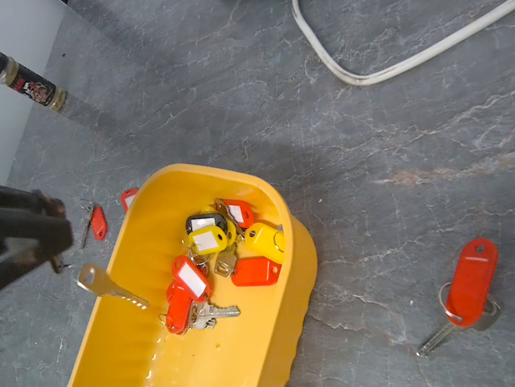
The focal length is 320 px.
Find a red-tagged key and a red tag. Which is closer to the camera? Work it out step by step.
Red-tagged key: pixel (188, 275), depth ≈ 28.5 cm
Red tag: pixel (475, 269), depth ≈ 18.2 cm
Comparison: 18.2 < 28.5
Closer to the camera: red tag
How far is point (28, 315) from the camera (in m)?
0.433
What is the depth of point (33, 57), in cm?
62.2
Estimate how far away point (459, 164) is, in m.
0.210
